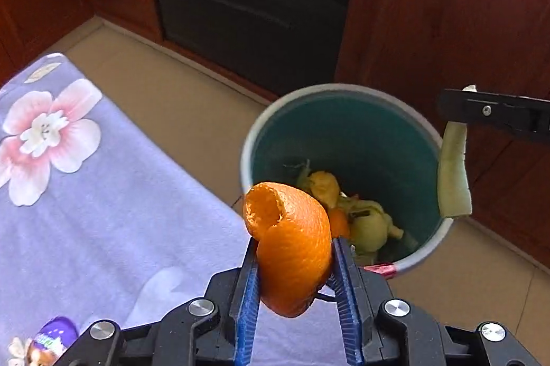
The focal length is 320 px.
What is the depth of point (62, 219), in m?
0.21
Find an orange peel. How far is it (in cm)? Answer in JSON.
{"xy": [289, 241], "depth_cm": 9.7}
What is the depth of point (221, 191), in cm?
78.9
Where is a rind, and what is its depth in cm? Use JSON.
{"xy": [454, 173], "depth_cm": 18.1}
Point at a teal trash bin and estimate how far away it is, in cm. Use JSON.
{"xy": [273, 136], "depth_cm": 37.8}
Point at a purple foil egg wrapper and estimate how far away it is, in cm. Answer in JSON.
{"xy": [52, 339], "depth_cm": 14.9}
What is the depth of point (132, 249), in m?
0.21
